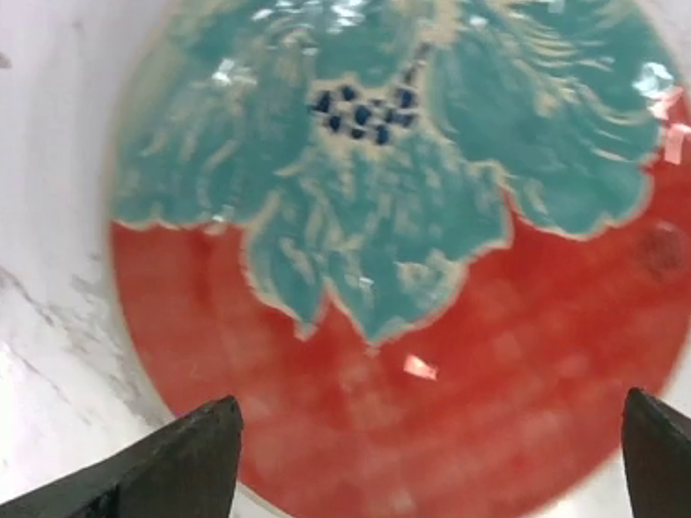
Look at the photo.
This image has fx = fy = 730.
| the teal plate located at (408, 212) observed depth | 25.1 cm. |
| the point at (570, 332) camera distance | 26.4 cm. |
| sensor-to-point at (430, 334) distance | 25.3 cm. |
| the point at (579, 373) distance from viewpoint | 26.2 cm. |
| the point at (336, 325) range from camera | 24.3 cm. |
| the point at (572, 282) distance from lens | 26.6 cm. |
